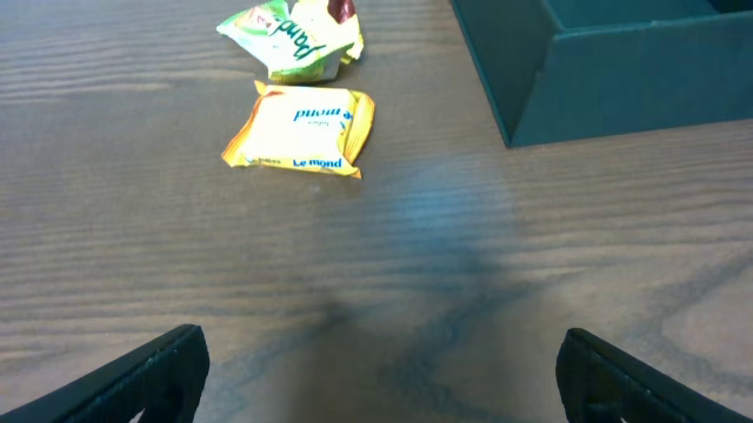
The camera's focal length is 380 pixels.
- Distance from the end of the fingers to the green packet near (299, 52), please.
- The fingertips are 20.0 cm from the green packet near (299, 52).
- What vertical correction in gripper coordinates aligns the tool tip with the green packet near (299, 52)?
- The up/down move of the end effector in its own frame that lines it up with the green packet near (299, 52) is 5.7 cm up.
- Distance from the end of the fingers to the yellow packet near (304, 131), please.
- The fingertips are 15.1 cm from the yellow packet near (304, 131).
